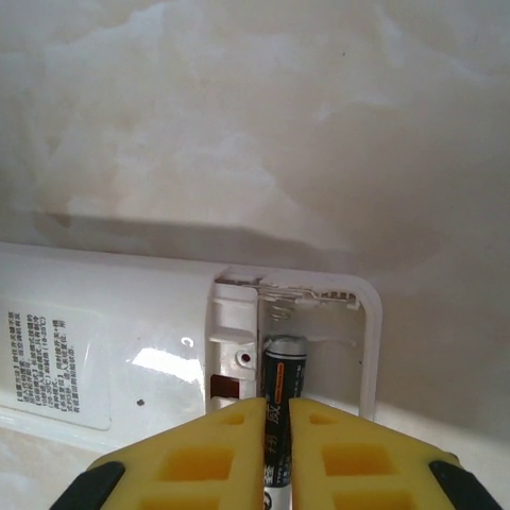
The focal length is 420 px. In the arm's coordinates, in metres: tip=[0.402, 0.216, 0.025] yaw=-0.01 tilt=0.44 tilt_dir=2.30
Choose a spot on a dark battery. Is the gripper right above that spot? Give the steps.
Dark battery: at (283, 367)
Going straight down, the gripper lands at: (294, 390)
Error right in the picture: about 0.000 m
Error up in the picture: about 0.010 m
Picture right, in the arm's axes = (cos(yaw), sin(yaw)) = (cos(-0.01), sin(-0.01)) = (1.000, -0.010)
Picture up, in the arm's axes = (-sin(yaw), cos(yaw)) = (0.010, 1.000)
Move = error right * picture right + error up * picture up = 0.000 * (1.000, -0.010) + 0.010 * (0.010, 1.000) = (0.000, 0.010) m
Goal = tip + move = (0.402, 0.216) + (0.000, 0.010) = (0.402, 0.226) m
Length of the move = sqrt(0.000^2 + 0.010^2) = 0.010 m
Lined up (within 0.02 m)? 0.010 < 0.02, so yes
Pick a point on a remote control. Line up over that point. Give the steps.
Remote control: at (95, 340)
Going straight down, the gripper lands at: (294, 390)
Error right in the picture: about -0.045 m
Error up in the picture: about 0.015 m
Picture right, in the arm's axes = (cos(yaw), sin(yaw)) = (cos(-0.01), sin(-0.01)) = (1.000, -0.010)
Picture up, in the arm's axes = (-sin(yaw), cos(yaw)) = (0.010, 1.000)
Move = error right * picture right + error up * picture up = -0.045 * (1.000, -0.010) + 0.015 * (0.010, 1.000) = (-0.045, 0.015) m
Goal = tip + move = (0.402, 0.216) + (-0.045, 0.015) = (0.357, 0.231) m
Length of the move = sqrt((-0.045)^2 + 0.015^2) = 0.047 m
Lined up already (within 0.02 m)? 0.047 >= 0.02, so no
